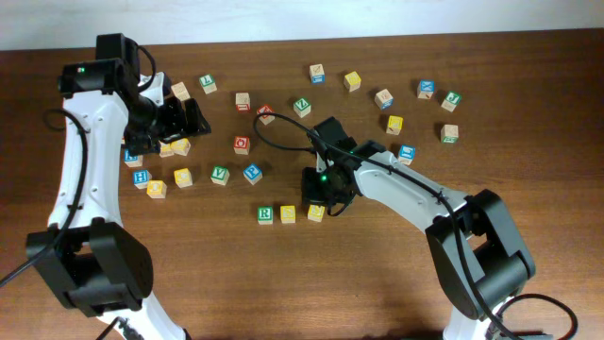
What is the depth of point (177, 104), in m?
0.717
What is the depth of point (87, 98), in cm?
52.8
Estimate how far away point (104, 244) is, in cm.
44.2
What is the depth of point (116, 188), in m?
0.514
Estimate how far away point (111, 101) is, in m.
0.528
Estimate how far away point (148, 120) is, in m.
0.667
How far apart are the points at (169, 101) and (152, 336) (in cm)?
36.8
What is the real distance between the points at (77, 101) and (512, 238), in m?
0.538
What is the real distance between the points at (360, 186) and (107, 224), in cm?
35.6
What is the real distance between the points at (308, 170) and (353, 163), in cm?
18.8
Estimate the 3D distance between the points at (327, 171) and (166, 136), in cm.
28.6
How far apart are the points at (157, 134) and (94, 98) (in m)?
0.181
